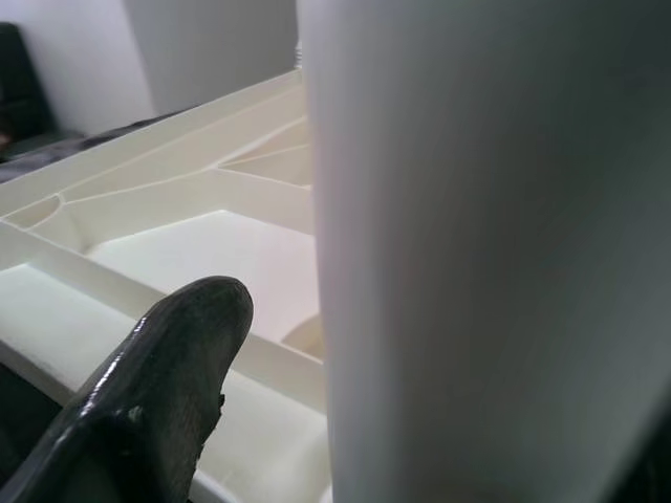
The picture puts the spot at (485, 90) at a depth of 5 cm.
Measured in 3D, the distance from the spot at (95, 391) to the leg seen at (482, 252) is 6 cm.
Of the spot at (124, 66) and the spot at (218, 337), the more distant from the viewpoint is the spot at (124, 66).
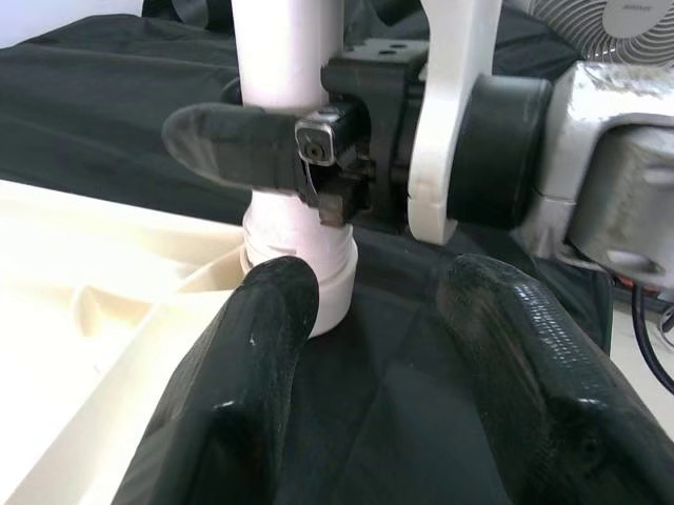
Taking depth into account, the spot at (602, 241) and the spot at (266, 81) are 11 cm apart.
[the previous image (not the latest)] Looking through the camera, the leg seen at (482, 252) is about 6 cm away.
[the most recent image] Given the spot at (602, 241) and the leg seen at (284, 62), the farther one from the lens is the leg seen at (284, 62).
